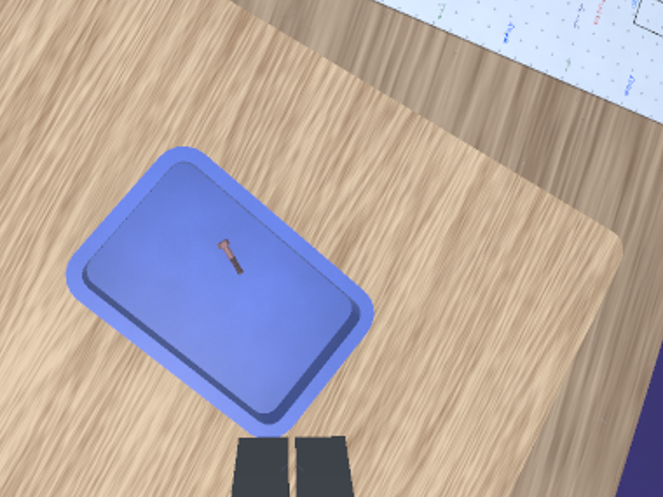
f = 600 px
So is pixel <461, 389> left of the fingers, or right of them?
right
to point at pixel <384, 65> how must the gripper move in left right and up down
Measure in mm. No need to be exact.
right by 45 millimeters, up by 62 millimeters
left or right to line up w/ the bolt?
left
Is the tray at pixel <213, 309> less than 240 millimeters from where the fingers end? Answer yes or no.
yes
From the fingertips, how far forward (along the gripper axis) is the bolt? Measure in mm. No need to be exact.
176 millimeters
